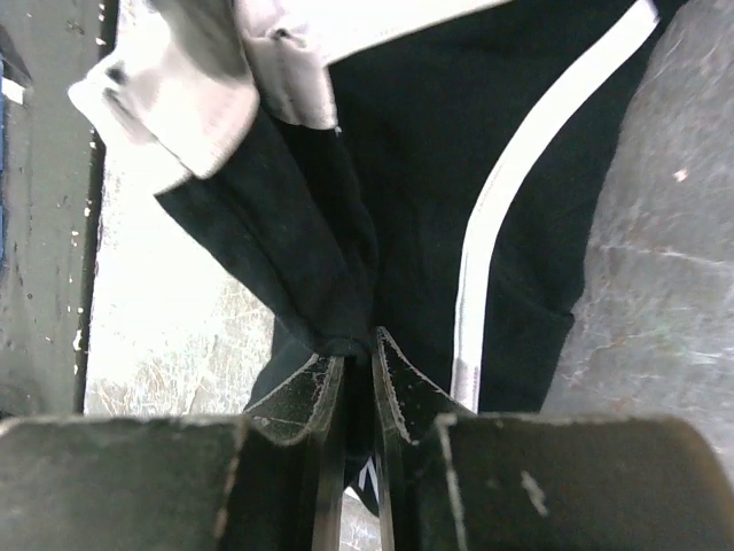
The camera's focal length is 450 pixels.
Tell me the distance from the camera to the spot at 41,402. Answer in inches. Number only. 10.2
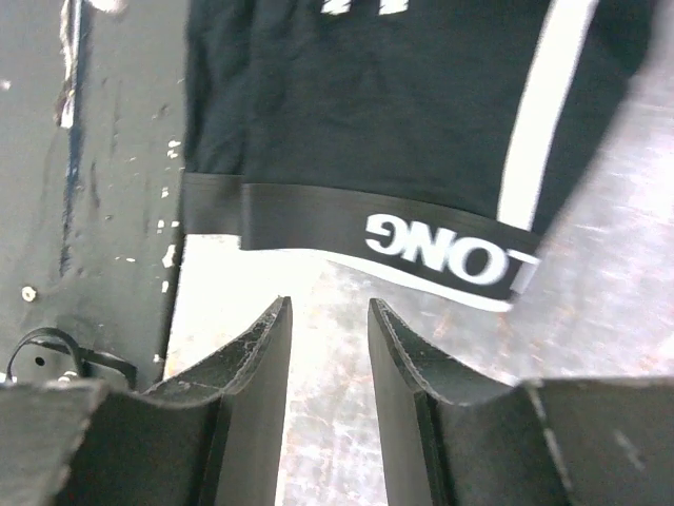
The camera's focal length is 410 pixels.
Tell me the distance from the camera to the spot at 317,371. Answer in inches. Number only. 9.0
